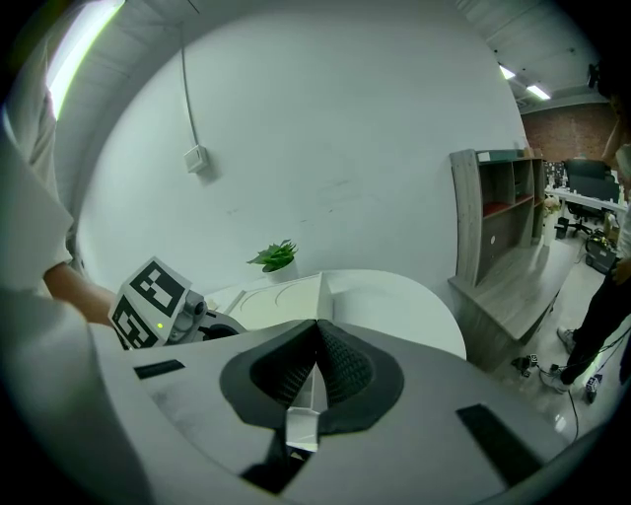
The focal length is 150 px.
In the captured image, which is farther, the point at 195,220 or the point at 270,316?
the point at 195,220

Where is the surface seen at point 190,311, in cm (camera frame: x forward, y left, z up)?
(13.9, 14.9, -7.3)

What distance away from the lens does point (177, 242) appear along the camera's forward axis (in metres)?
0.615

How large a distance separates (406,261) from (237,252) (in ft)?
2.484

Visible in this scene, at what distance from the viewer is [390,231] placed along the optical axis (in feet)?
1.844

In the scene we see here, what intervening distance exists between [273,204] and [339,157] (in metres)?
0.302

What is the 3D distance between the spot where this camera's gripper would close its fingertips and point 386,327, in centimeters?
21.2

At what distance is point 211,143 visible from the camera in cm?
46.6

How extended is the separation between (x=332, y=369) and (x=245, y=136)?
69.8 cm

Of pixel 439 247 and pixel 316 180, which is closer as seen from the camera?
pixel 316 180

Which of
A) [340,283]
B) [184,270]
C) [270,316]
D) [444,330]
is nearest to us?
[444,330]

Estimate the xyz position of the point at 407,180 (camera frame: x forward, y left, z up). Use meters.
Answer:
(0.494, -0.355, 0.270)

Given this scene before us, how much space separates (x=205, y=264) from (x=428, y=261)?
1.082 meters

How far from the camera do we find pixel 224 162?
495mm

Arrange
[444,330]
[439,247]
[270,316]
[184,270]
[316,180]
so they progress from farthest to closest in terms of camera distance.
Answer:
1. [184,270]
2. [439,247]
3. [316,180]
4. [270,316]
5. [444,330]

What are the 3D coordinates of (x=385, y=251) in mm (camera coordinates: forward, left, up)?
(590, -293, -6)

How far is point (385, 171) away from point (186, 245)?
0.966m

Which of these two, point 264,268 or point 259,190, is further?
point 259,190

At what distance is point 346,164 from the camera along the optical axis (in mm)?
490

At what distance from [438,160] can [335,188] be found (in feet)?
1.505

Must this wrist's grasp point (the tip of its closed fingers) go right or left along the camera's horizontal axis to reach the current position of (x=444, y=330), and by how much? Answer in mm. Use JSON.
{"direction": "right", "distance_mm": 215}

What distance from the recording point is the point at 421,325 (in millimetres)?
210

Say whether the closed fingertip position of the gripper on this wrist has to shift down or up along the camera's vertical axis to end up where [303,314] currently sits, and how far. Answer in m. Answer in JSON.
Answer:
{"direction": "down", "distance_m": 0.060}

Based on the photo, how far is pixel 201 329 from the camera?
0.492 feet

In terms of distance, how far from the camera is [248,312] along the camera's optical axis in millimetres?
308

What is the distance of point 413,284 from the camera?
0.308 metres

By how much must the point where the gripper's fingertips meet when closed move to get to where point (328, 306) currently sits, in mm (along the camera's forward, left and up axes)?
(200, -34, -69)
